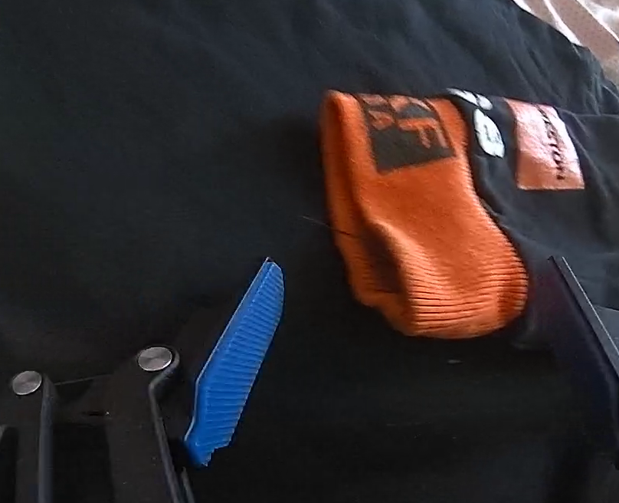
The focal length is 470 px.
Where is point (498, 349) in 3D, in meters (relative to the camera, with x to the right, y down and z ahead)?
(0.065, 0.037, 0.157)

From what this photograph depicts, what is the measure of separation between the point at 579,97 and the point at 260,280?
208 mm

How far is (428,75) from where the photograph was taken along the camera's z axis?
0.18m

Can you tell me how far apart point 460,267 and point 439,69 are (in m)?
0.09

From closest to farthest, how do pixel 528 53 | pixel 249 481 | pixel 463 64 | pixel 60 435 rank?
pixel 60 435 < pixel 249 481 < pixel 463 64 < pixel 528 53

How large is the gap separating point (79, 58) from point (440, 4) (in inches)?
6.25

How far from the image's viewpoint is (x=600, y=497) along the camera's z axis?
5.45 inches

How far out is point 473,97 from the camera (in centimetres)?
16.3

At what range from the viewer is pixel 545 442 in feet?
0.50

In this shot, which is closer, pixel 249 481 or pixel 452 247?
pixel 249 481

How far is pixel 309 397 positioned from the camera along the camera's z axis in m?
0.13

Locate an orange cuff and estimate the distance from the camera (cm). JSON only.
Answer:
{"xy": [416, 229], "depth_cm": 14.1}

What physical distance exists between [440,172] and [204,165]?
0.248 ft

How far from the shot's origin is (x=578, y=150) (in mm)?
173

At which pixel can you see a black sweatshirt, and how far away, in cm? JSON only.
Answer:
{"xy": [63, 137], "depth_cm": 11.8}

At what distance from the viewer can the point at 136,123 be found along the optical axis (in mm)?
128

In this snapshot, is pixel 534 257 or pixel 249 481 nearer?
pixel 249 481

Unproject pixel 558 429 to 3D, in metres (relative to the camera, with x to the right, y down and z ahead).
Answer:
(0.089, 0.074, 0.155)

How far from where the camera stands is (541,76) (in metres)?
0.21
